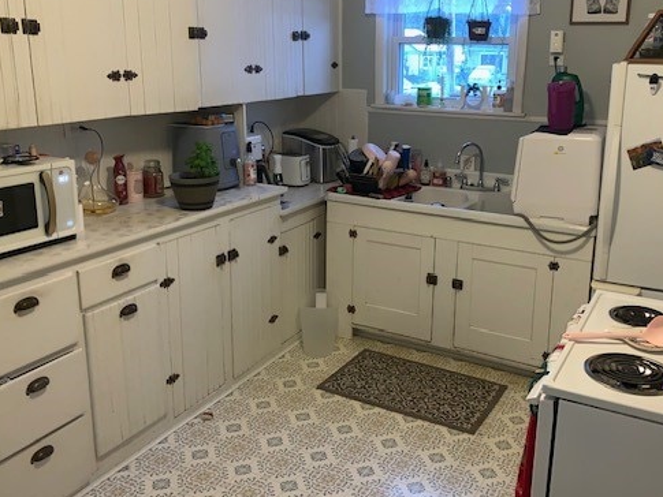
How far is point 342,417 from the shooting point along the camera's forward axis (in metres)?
3.17

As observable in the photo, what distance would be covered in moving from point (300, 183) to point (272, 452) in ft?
5.58

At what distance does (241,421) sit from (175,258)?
810 millimetres

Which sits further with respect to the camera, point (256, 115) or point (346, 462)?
point (256, 115)

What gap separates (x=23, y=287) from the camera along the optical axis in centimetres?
232

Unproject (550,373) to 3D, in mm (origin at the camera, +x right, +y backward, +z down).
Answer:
(534, -1656, 305)

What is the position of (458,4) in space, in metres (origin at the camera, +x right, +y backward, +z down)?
(0.72, -3.79, -1.38)

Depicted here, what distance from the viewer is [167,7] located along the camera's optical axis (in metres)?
2.94

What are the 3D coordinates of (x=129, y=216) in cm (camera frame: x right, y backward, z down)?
(-87, -300, -14)

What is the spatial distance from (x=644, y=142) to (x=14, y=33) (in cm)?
242

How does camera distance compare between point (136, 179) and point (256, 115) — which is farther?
point (256, 115)

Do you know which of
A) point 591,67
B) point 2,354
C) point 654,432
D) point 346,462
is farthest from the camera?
point 591,67

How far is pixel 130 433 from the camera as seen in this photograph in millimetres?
2877

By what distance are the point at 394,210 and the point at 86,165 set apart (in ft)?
5.01

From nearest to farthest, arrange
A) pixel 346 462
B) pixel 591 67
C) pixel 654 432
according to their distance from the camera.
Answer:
pixel 654 432 → pixel 346 462 → pixel 591 67

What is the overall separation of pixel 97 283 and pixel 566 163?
81.8 inches

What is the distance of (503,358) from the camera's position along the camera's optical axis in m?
3.50

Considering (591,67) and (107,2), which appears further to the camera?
(591,67)

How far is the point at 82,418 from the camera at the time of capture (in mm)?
2639

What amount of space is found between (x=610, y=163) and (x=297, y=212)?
1.64 m

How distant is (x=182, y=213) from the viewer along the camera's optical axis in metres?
3.05

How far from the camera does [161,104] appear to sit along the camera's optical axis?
3012mm

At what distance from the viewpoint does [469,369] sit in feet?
11.9
